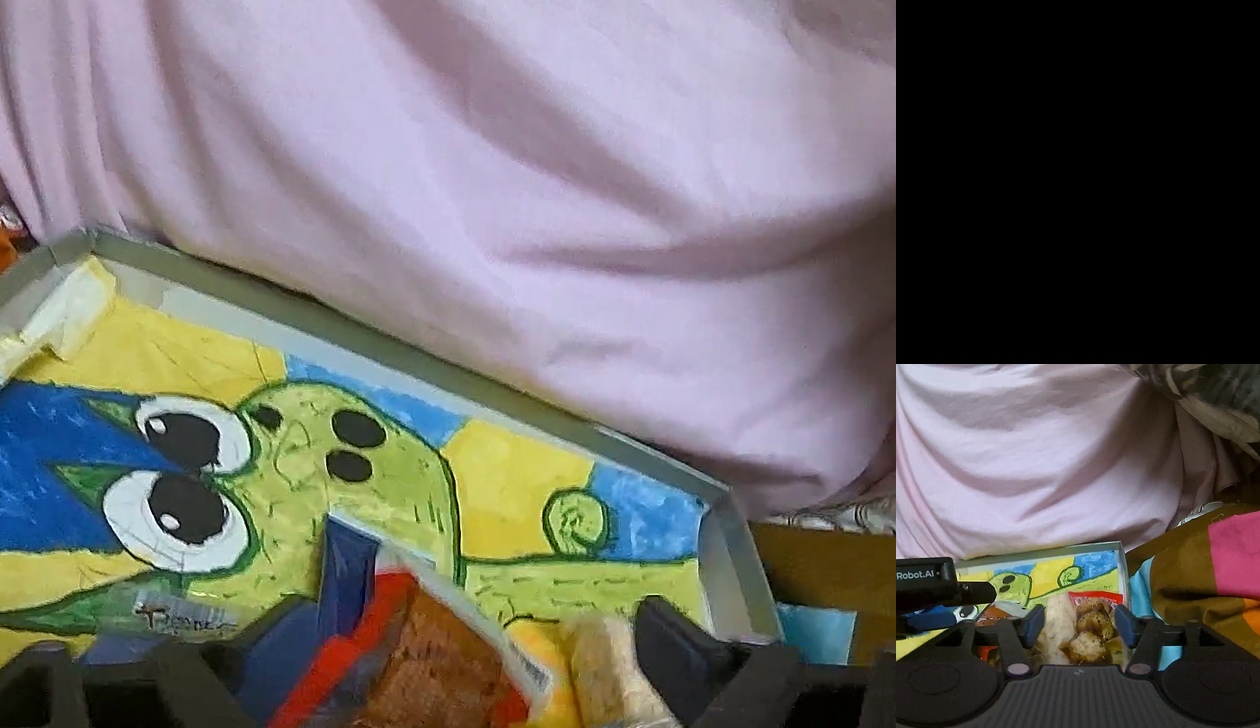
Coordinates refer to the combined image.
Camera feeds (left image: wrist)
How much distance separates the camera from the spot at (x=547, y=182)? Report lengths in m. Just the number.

0.30

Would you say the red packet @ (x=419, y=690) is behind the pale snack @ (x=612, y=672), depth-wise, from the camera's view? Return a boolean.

False

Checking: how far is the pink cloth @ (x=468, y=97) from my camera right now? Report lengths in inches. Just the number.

11

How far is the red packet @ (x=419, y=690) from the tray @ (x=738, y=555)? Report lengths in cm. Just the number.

19

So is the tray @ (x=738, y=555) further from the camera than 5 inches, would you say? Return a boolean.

True

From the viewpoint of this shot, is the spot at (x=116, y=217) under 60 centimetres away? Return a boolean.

True

